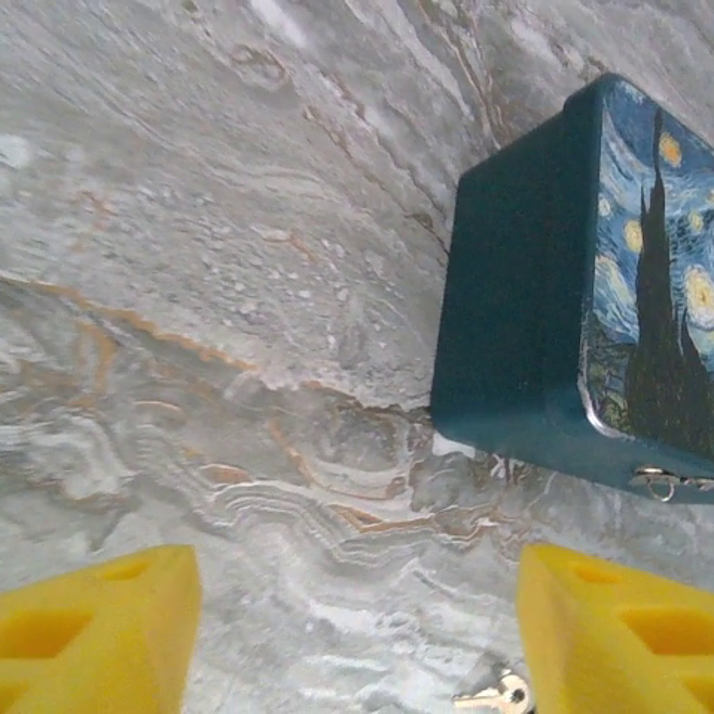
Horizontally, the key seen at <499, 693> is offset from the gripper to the right.
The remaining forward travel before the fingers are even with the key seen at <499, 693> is 3in.
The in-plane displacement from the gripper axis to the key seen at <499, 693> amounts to 2in to the right and 6in down.
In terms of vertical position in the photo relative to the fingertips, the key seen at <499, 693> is further down.
